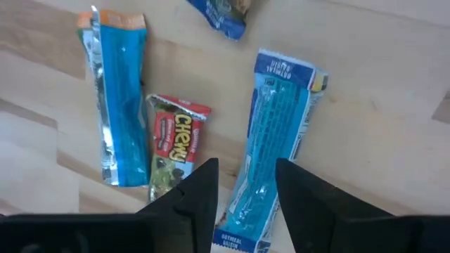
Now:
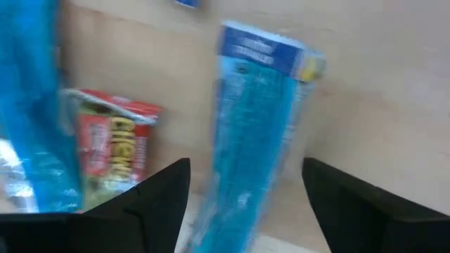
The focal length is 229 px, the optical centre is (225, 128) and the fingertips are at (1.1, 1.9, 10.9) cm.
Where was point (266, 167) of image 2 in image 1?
[284, 153]
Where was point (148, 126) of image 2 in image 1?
[200, 121]
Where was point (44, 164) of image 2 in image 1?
[127, 146]
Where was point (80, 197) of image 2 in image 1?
[147, 173]
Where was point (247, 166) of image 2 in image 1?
[270, 152]
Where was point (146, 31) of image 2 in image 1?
[203, 55]
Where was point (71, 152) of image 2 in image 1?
[143, 139]
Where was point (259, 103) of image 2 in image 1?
[281, 105]
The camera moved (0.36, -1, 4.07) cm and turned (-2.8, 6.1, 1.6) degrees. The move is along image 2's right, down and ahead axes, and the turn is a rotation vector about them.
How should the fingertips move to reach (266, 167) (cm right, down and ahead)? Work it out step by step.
Same point in image 1: (284, 153)
Lens distortion: small
With the camera's turn undone = (284, 153) rotated by (2.8, -6.1, -1.6) degrees = (259, 140)
Shift in y = 140 - 167 = -27 px
Pixels from centre = 140 - 128 = 12 px
Depth = (focal length * move down - pixels from centre * move ahead) / shift = (229 * (-1) - 12 * 4.07) / (-27) = (-229 - 48.84) / (-27) = -277.84 / (-27) = 10.3 cm
Right of the camera = (x - centre x) * depth / focal length = (266 - 225) * 10.3 / 229 = 1.8 cm
Down from the camera = (y - centre y) * depth / focal length = (167 - 128) * 10.3 / 229 = 1.8 cm
From the fingertips = (right, down, depth) - fingertips = (1.8, 1.8, 10.3) - (1.1, 1.9, 10.9) = (0.7, -0.1, -0.6) cm
If I closed now, would that point be between the fingertips? yes
